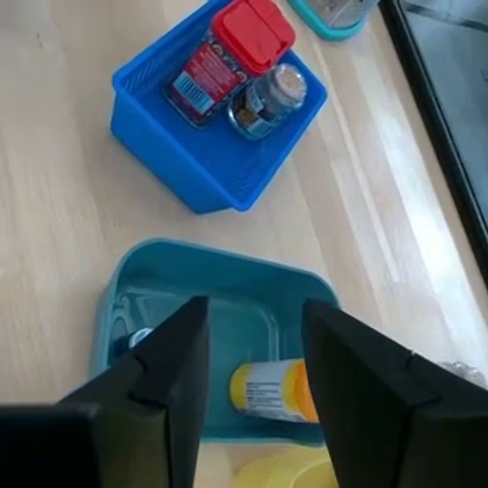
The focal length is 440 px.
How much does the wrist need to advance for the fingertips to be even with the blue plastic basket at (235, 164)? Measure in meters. 0.257 m
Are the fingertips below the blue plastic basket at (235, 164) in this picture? yes
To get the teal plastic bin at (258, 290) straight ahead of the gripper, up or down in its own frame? down
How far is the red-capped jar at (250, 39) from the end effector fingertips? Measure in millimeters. 228 mm
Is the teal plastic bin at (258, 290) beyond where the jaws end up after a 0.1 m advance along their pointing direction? yes
